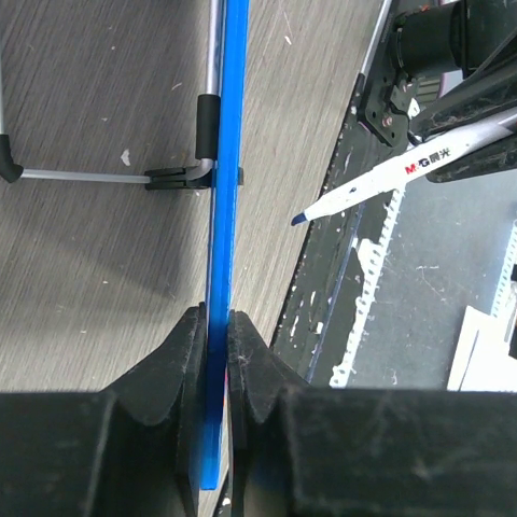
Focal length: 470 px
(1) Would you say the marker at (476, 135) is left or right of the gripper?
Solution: Easy: right.
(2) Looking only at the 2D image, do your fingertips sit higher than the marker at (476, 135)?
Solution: No.
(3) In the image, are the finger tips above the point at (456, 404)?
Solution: Yes.
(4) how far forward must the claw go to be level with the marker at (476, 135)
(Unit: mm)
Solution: Something like 45 millimeters.
